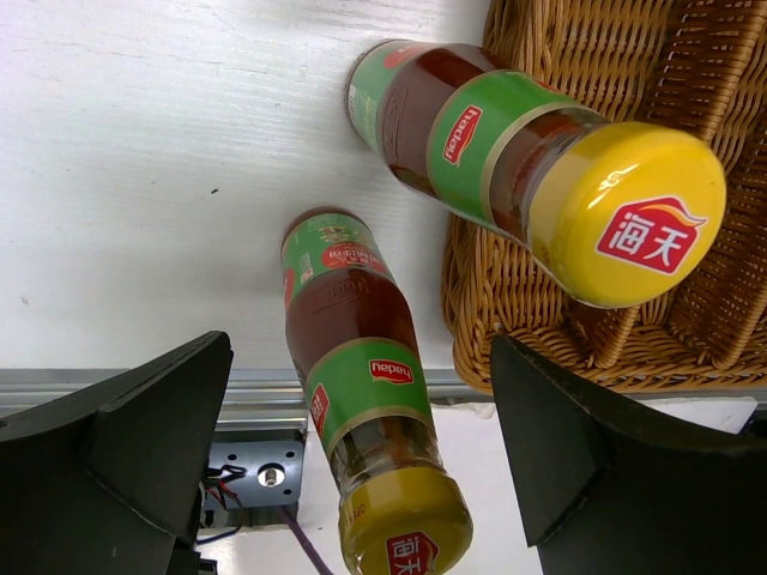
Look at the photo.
The distance separating the yellow-capped bottle at (405, 520) from the fingertips is 2.2 in.
Relative to the gripper, the brown wicker divided tray at (675, 65) is on the right.
Measured from the fingertips, the green-red label at (368, 380) is 0.5 in away.
Measured along the approach axis, the fingertips are short of the brown wicker divided tray at (675, 65) by 6.4 in.
